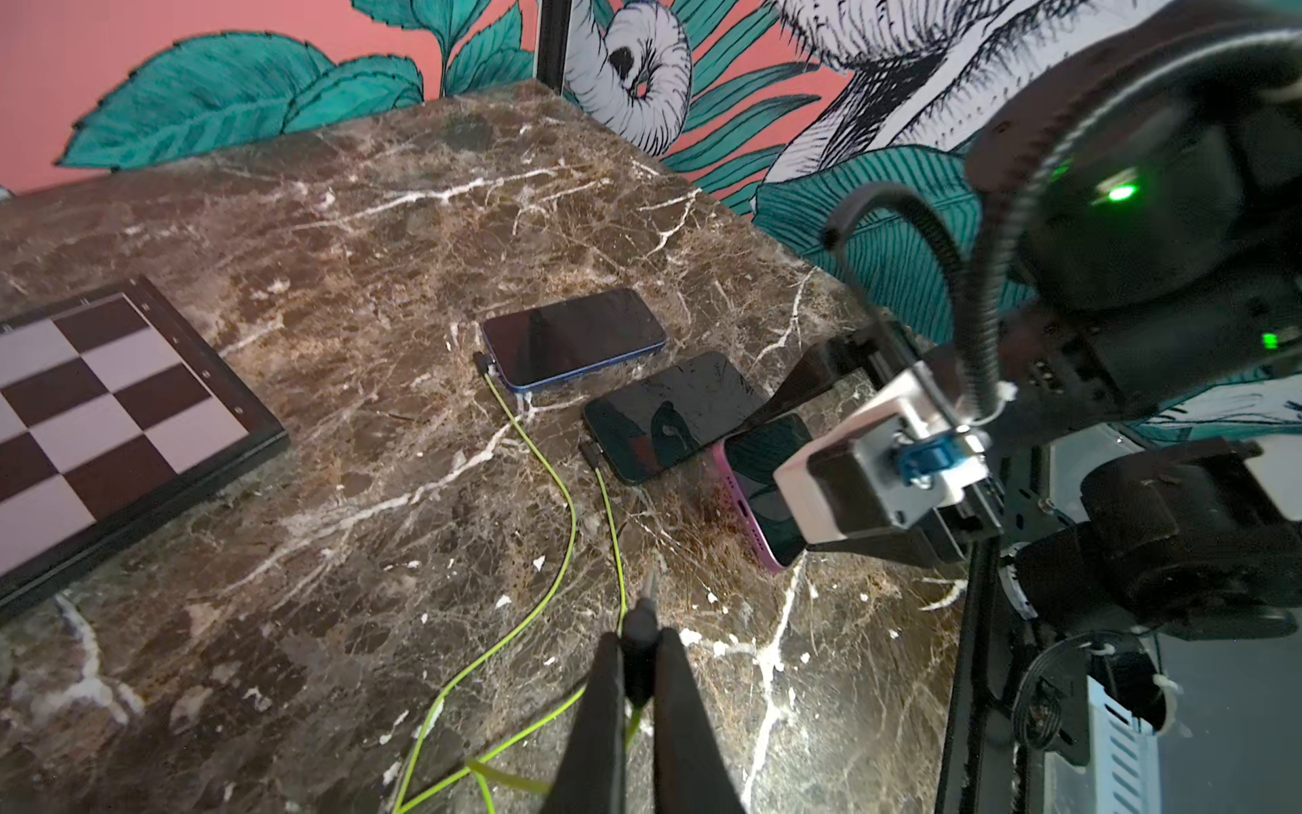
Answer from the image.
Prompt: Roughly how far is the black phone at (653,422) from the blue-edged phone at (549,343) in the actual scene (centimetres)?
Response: Approximately 10.3 cm.

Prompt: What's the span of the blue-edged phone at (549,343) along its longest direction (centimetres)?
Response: Roughly 14.5 cm at its longest.

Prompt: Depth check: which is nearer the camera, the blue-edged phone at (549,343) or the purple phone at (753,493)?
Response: Pretty sure it's the purple phone.

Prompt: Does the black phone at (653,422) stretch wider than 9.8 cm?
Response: no

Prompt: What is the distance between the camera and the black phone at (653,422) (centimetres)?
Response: Roughly 35.5 cm from the viewpoint.

